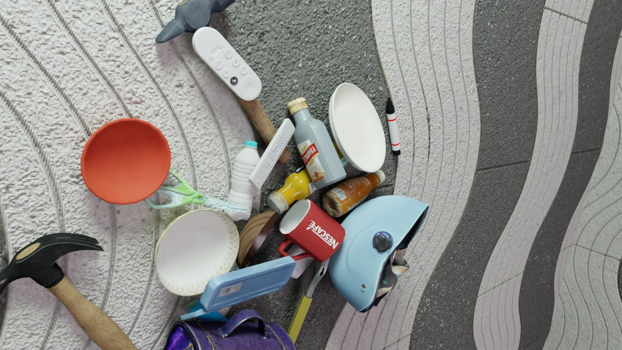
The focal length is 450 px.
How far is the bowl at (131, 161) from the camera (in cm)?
62.0
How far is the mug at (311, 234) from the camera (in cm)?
85.9
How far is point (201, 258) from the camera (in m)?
0.682
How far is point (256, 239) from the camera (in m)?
0.775
